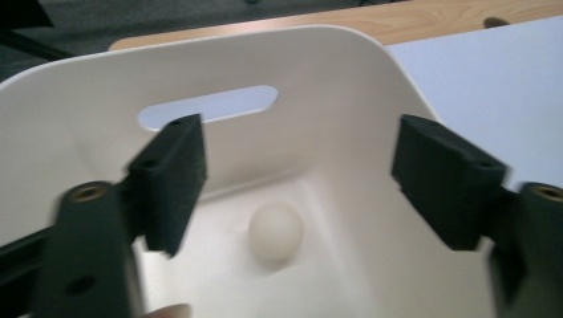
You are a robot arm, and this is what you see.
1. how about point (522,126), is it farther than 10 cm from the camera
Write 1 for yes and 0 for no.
1
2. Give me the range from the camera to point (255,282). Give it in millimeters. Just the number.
223
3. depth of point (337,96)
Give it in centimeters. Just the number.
18.1
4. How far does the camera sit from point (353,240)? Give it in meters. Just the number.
0.228
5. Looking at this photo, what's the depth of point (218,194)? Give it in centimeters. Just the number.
25.0
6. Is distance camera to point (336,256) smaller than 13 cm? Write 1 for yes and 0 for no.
0
